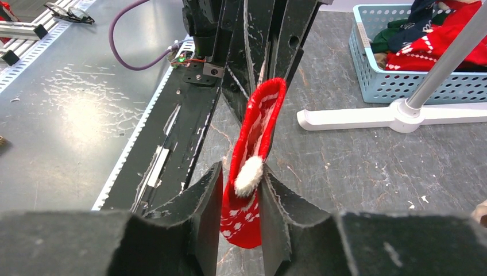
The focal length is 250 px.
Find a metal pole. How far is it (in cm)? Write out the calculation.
Location: (472, 34)
Edge pixels: (444, 52), (459, 64)
Apparent size = √((459 − 444)² + (64 − 52)²) = 19 px
Actual size ≈ 2.3 cm
Depth = focal length × actual size / apparent size = 250 × 2.3 / 19 = 30.3 cm
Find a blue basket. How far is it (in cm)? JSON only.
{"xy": [386, 85], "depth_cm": 42.2}
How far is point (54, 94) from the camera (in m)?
0.519
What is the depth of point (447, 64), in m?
0.325
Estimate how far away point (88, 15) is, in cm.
66.7
